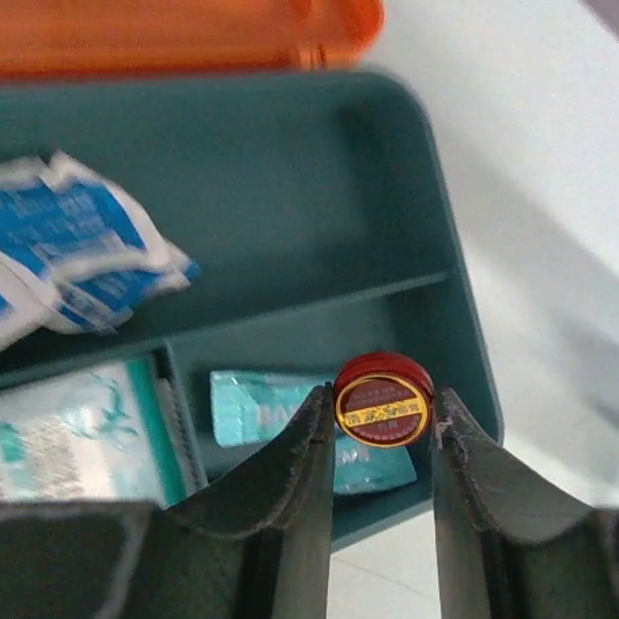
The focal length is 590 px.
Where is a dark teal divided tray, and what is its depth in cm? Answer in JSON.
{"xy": [276, 166], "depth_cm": 20.9}
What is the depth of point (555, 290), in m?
0.401
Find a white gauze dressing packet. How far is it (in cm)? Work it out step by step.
Position in the image: (56, 216)
Opposite edges: (12, 269), (105, 178)
Apparent size = √((105 - 12)² + (269 - 178)²) = 130 px
Real size ≈ 3.7 cm
Depth = focal length · real size / apparent size = 590 · 3.7 / 130 = 16.8 cm
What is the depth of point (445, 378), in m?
0.226
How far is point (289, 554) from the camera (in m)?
0.063
